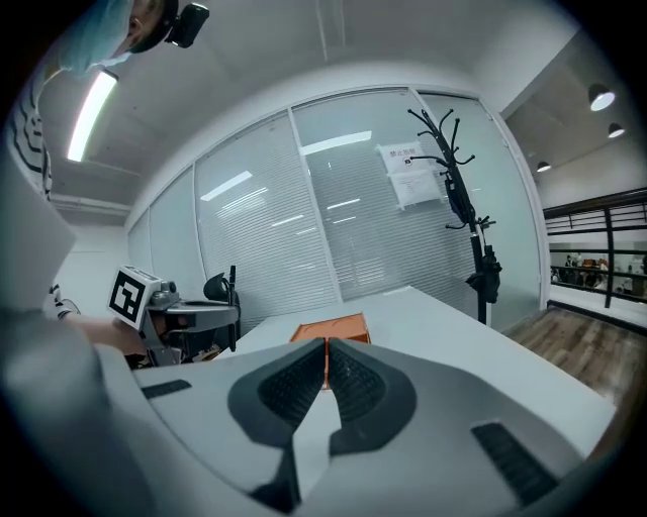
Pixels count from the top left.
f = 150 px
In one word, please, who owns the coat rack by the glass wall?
Unknown

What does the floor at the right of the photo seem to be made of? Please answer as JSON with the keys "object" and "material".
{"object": "floor", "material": "wood or wood-effect planks"}

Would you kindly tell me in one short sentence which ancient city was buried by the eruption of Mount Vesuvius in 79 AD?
Pompeii was buried by the eruption of Mount Vesuvius in 79 AD, as was nearby Herculaneum.

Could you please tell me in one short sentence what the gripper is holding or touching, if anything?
The gripper's jaws seem to be closed on or touching something thin and orange.

How far off is the box near 331,328 from whoever took this picture in centimetres?
Its depth is about 48.2 cm.

distance camera the spot at 247,192
(Unit: centimetres)
About 105.4 cm from the camera.

